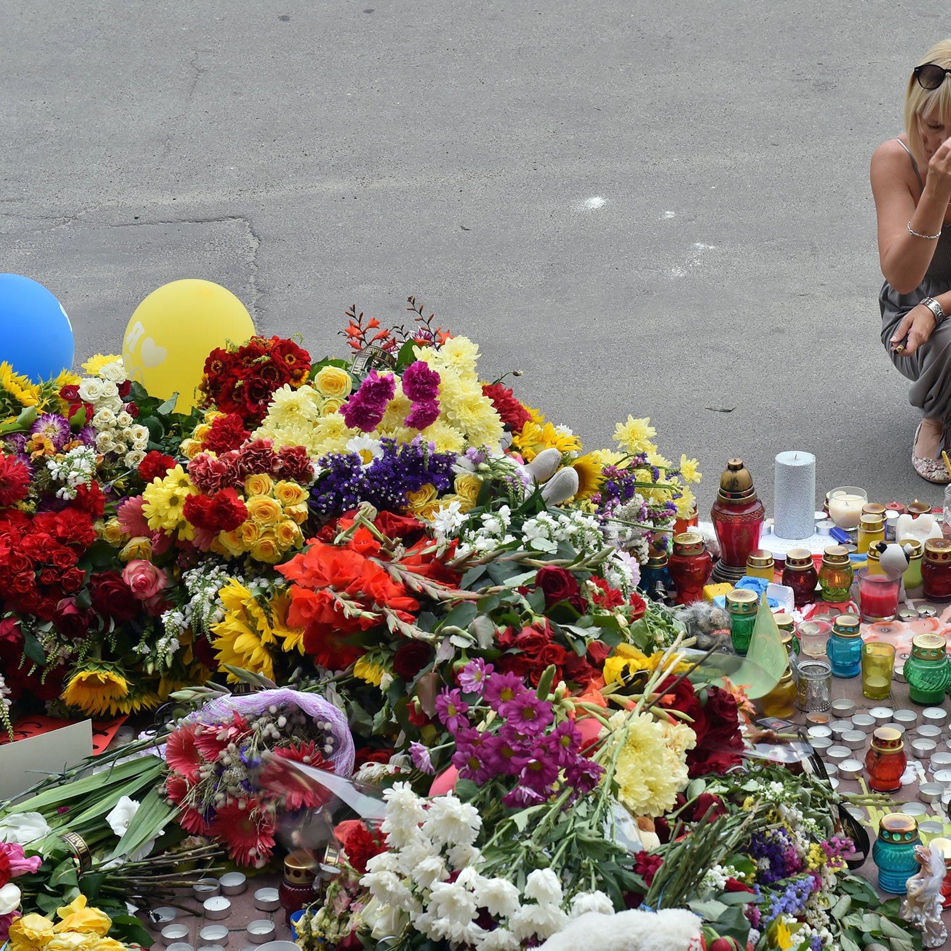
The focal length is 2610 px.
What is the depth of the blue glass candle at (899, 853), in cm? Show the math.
Edge pixels: (898, 812), (894, 893)
Actual size ≈ 14.0 cm
Size in pixels = sqrt((898 - 894)^2 + (893 - 812)^2) = 81 px
Depth = focal length * actual size / size in pixels = 2610 * 14.0 / 81 = 451.1 cm
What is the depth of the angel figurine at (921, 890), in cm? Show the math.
Edge pixels: (922, 845), (926, 947)
Actual size ≈ 16.5 cm
Size in pixels = sqrt((926 - 922)^2 + (947 - 845)^2) = 102 px
Depth = focal length * actual size / size in pixels = 2610 * 16.5 / 102 = 422.2 cm
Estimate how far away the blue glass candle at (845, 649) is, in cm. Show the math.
Edge pixels: (850, 612), (841, 678)
Actual size ≈ 14.7 cm
Size in pixels = sqrt((850 - 841)^2 + (678 - 612)^2) = 67 px
Depth = focal length * actual size / size in pixels = 2610 * 14.7 / 67 = 572.6 cm
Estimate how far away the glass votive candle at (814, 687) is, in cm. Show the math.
Edge pixels: (813, 660), (813, 711)
Actual size ≈ 10.8 cm
Size in pixels = 711 - 660 = 51 px
Depth = focal length * actual size / size in pixels = 2610 * 10.8 / 51 = 552.7 cm
